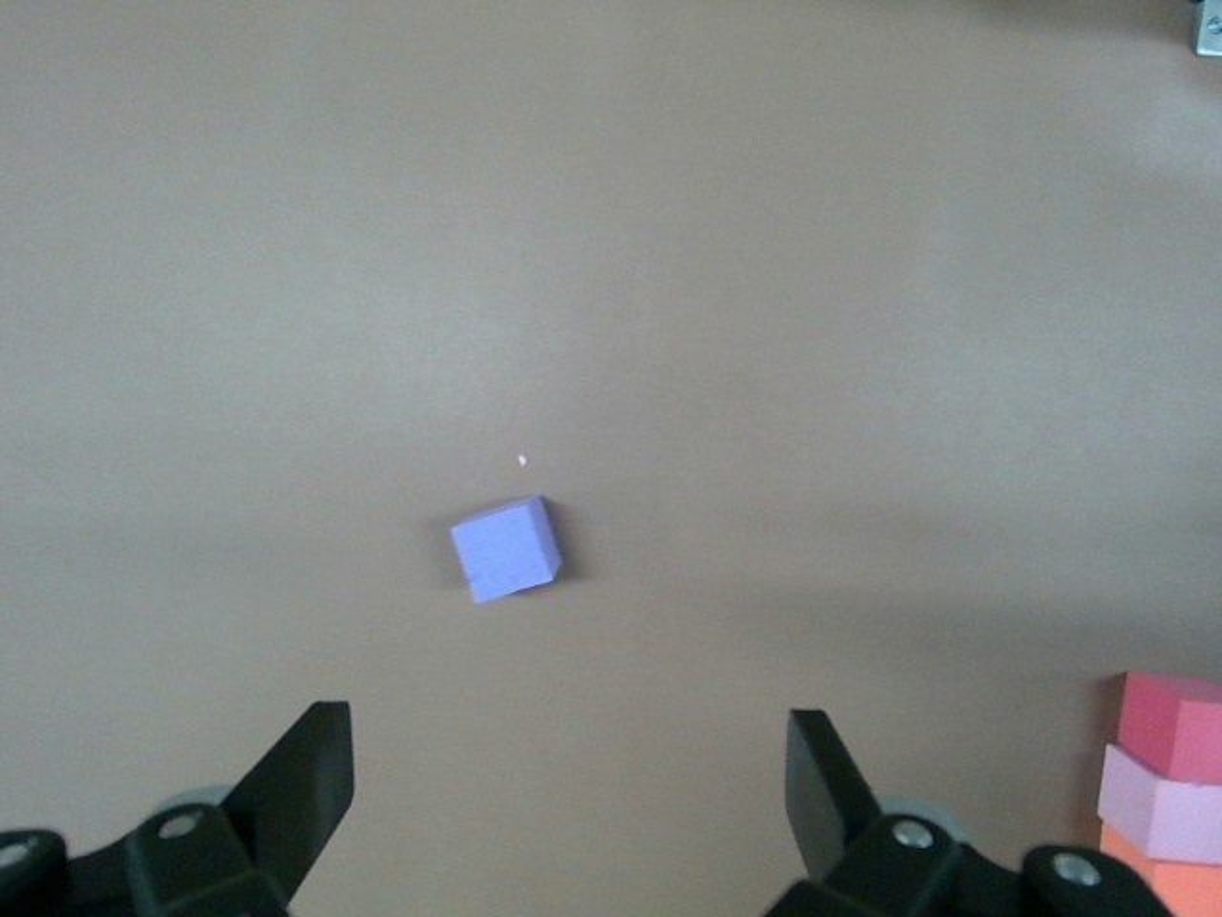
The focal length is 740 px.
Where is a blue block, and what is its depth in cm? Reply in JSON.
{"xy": [506, 543], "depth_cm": 54.1}
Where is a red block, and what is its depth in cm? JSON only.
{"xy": [1169, 715], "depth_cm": 53.6}
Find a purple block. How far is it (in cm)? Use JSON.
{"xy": [1169, 820], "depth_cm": 53.0}
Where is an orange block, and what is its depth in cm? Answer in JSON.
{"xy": [1190, 887], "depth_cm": 53.2}
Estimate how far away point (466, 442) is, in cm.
59.9
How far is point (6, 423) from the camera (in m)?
0.61
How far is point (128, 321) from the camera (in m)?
0.60
